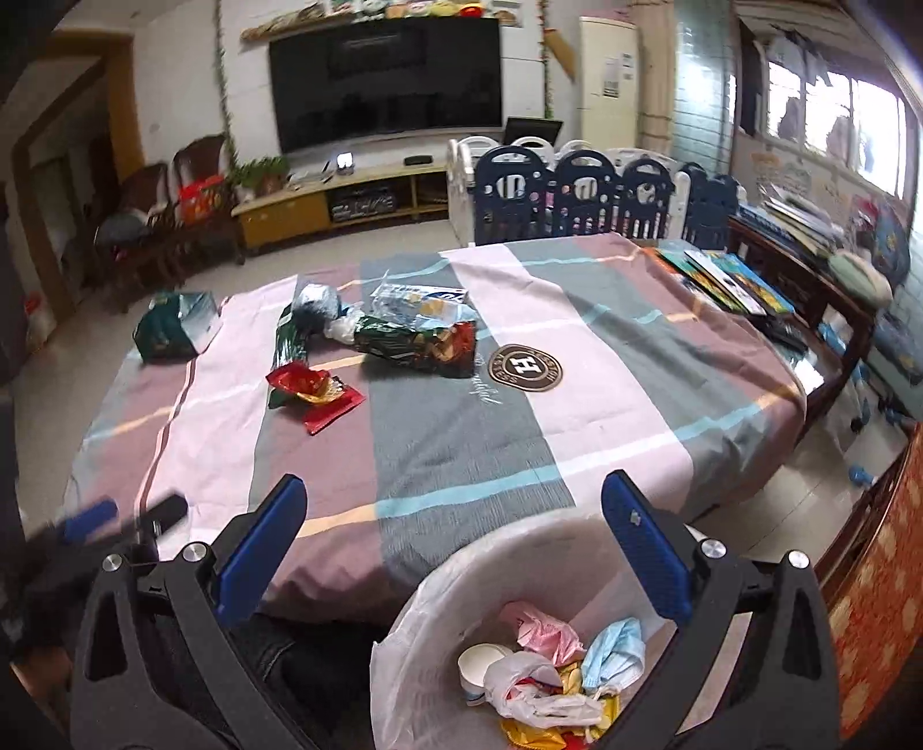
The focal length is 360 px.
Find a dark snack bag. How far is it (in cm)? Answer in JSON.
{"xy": [443, 352], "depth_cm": 37.6}
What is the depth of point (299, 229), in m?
2.040
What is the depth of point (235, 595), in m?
0.062
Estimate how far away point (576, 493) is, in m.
0.263
